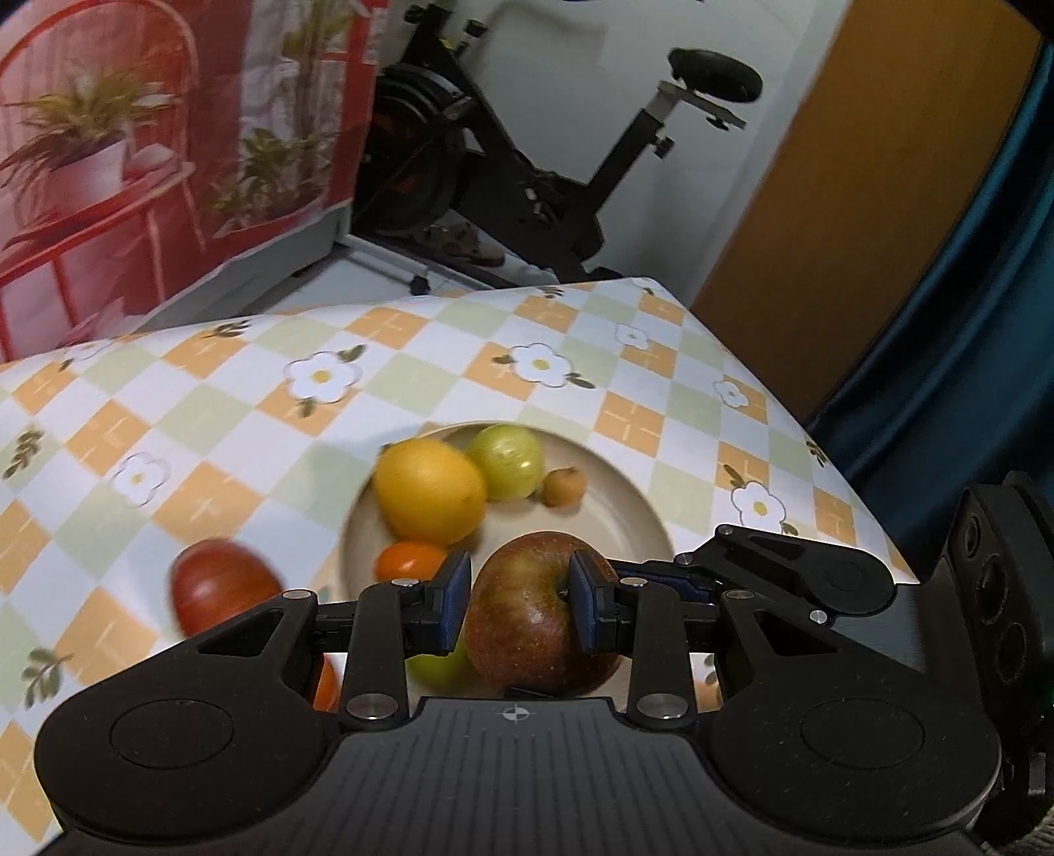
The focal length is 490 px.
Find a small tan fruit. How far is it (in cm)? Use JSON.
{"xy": [564, 486], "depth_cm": 30.7}
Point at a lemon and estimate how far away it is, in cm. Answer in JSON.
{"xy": [432, 490], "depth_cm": 24.5}
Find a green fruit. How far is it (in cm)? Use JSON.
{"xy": [508, 461], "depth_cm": 28.7}
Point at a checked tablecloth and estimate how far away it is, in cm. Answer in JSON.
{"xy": [198, 428], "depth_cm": 28.8}
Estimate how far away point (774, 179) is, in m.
0.61
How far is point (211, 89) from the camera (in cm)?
54.4
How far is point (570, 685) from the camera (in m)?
0.14
